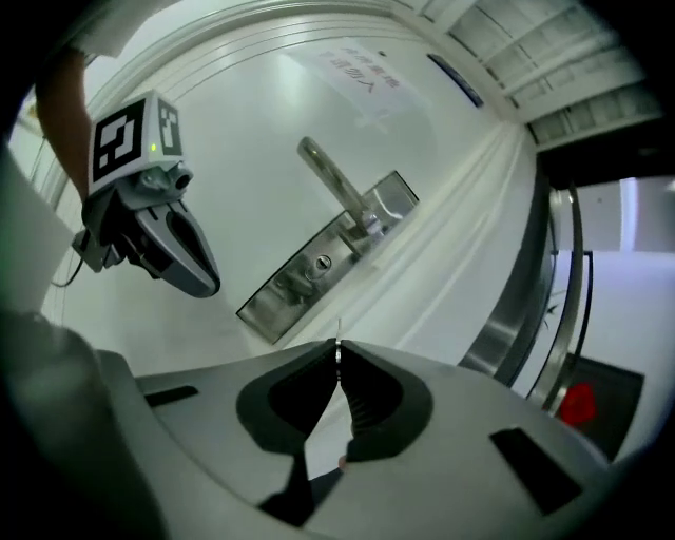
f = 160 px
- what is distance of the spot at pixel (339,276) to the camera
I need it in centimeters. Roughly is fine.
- 22 centimeters
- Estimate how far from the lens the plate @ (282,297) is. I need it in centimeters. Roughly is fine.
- 20 centimeters
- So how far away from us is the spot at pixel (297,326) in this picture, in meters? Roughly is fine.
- 0.21 meters
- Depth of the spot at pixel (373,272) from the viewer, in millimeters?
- 215 millimeters
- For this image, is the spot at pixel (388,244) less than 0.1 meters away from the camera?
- no
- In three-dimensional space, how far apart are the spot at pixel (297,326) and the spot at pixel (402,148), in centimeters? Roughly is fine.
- 35 centimeters
